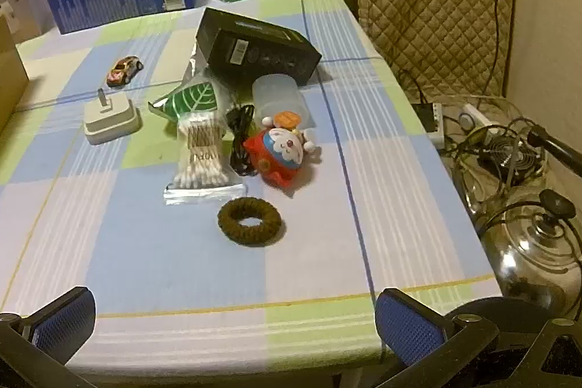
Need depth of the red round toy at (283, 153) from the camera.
35.7 cm
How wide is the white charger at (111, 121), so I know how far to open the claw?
6.2 cm
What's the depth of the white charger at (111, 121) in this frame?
47.2 cm
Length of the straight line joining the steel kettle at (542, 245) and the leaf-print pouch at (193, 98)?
47.7 cm
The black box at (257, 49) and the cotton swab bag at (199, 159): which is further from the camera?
The black box
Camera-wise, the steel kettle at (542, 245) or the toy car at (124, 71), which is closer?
The steel kettle
